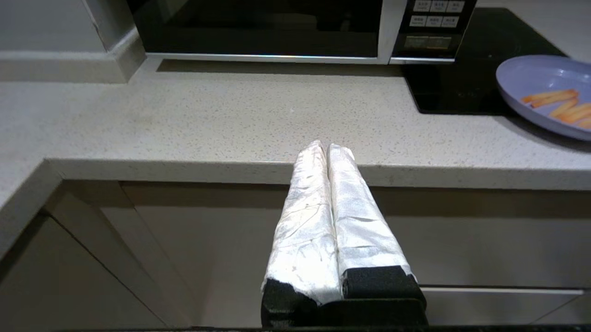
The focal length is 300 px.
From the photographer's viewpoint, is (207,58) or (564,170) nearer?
(564,170)

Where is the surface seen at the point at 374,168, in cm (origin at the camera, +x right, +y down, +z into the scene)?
(9.1, 0.0, 34.7)

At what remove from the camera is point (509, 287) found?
59.7 centimetres

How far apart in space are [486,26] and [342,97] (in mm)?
405

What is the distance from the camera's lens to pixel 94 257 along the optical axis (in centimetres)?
46.5

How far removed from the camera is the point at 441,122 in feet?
1.327

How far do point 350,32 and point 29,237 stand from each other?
49.1cm

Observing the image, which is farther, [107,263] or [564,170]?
[107,263]

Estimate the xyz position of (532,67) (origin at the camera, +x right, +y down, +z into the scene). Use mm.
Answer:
(366, -158, 460)

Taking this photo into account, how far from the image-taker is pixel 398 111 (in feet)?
1.381

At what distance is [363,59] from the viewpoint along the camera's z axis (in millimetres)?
452

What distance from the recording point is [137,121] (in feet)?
1.278

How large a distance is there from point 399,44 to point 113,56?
41.9 centimetres

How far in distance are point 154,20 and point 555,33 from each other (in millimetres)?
752

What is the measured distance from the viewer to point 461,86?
18.05 inches

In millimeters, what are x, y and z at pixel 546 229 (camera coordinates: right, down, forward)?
(379, 93, 448)

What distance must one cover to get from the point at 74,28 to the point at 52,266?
33.0cm

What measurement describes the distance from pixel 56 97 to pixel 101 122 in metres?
0.113

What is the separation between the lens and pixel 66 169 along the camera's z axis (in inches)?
14.28

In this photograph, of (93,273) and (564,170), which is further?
(93,273)

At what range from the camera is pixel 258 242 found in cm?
48.6
